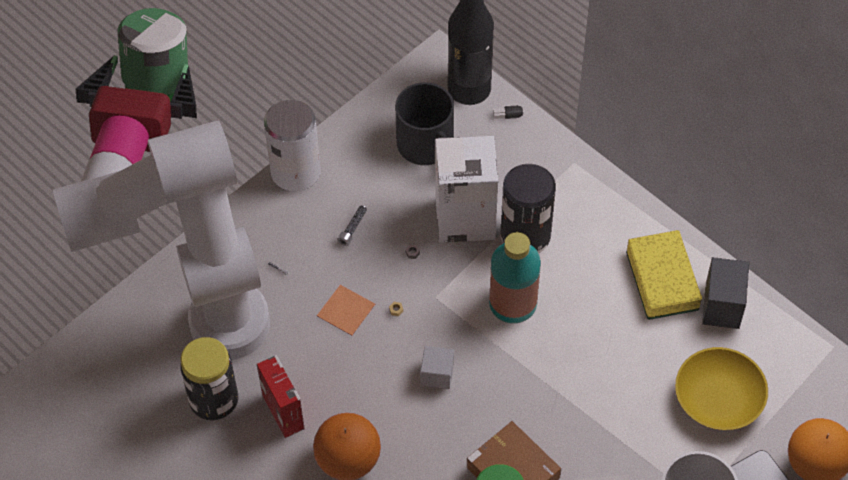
Q1. Tell me the distance from the viewpoint to the block near (437,367). In feet, please.
A1. approx. 7.2 ft

Q2. Could you estimate how far the mug near (423,121) is from the camera? In feet, please.
A2. approx. 7.9 ft

Q3. Looking at this photo, what's the depth of the point at (681,295)? In feet, please.
A3. approx. 7.3 ft

Q4. Which object lies further away from the lens, the bolt near (351,227) or the point at (78,129)?
A4. the point at (78,129)

Q5. What distance is the can near (292,145) from the camera at? In feet, please.
A5. approx. 7.4 ft

Q6. Between the can near (292,145) and the point at (472,145), how far is it? In feet, please.
A6. approx. 0.8 ft

Q7. What's the depth of the point at (472,145) in this frame? In feet, please.
A7. approx. 7.3 ft

